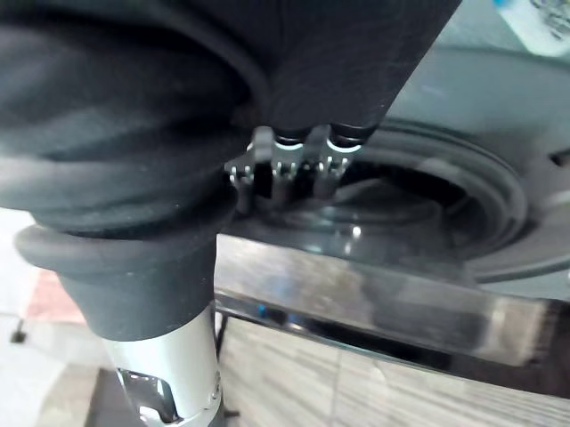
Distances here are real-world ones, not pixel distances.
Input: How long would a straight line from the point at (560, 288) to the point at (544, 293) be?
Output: 0.016 metres.
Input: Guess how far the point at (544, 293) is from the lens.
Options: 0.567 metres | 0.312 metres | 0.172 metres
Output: 0.172 metres
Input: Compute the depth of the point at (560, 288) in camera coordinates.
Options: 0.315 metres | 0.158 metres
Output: 0.158 metres
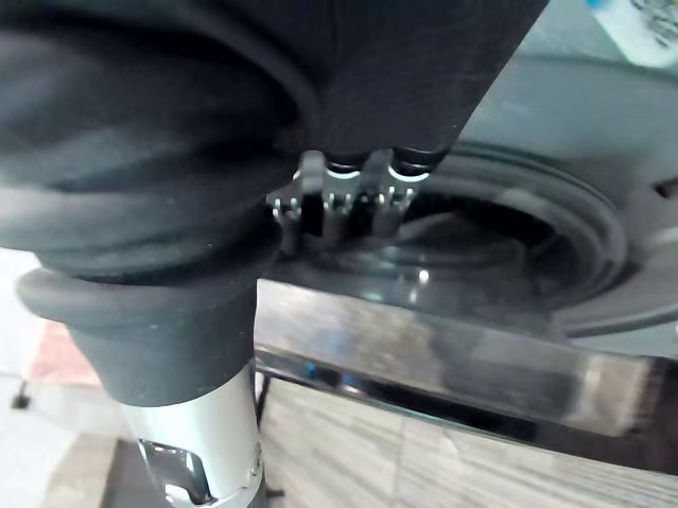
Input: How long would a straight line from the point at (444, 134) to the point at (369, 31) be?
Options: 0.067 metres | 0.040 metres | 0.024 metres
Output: 0.040 metres
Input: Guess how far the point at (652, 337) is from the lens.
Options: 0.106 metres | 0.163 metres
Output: 0.163 metres
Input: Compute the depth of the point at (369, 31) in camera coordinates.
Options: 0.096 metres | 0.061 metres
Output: 0.061 metres
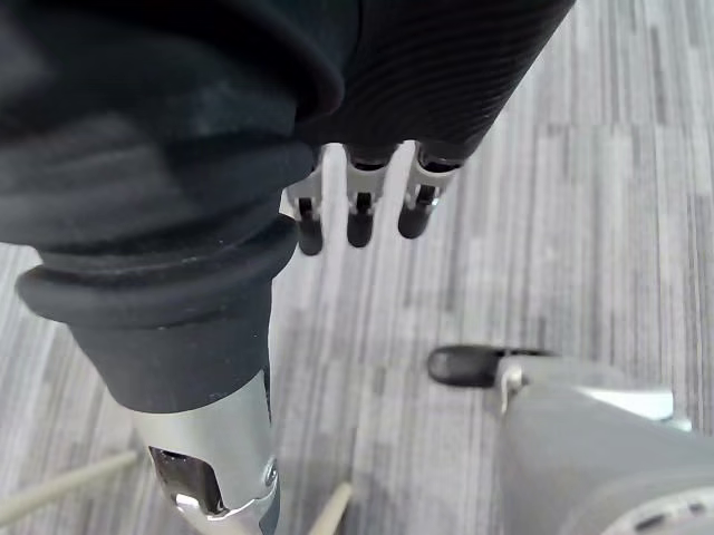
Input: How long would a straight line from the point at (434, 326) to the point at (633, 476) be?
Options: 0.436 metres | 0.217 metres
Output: 0.436 metres
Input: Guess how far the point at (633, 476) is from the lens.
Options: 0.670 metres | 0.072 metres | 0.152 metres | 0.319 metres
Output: 0.152 metres
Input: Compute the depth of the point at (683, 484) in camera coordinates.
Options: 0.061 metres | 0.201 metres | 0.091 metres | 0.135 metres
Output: 0.135 metres
